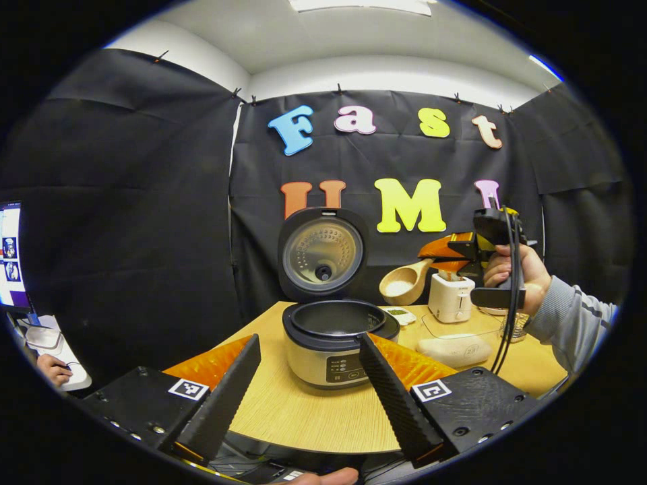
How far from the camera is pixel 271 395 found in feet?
0.921

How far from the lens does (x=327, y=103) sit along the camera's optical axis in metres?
0.957

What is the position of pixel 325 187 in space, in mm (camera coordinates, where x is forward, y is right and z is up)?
(947, 8, 283)

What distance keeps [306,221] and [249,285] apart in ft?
2.224

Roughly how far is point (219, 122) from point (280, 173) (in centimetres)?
46.7

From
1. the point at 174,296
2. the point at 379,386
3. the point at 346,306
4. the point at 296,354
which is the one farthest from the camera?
the point at 174,296

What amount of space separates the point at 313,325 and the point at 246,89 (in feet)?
5.035

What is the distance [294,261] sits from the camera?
465 mm

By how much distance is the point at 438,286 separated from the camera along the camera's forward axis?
2.115 feet

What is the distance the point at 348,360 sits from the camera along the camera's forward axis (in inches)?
11.10

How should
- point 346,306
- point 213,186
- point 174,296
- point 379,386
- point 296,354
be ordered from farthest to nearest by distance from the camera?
point 213,186 → point 174,296 → point 346,306 → point 296,354 → point 379,386

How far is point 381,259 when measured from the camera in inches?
35.62

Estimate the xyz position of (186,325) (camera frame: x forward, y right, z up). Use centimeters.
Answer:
(68.6, -55.8, -38.5)

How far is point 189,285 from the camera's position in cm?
73.4

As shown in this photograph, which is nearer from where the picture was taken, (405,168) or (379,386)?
(379,386)

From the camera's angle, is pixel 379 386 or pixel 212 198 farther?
pixel 212 198

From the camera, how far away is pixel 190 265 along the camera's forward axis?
74.5 centimetres

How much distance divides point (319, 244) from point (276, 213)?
0.548m

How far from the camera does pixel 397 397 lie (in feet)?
0.224

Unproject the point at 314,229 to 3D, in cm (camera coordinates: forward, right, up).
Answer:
(45.5, -1.9, 3.2)

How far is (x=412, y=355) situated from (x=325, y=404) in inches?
11.21

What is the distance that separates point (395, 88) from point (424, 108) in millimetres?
246

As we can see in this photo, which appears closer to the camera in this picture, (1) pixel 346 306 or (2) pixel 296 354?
(2) pixel 296 354
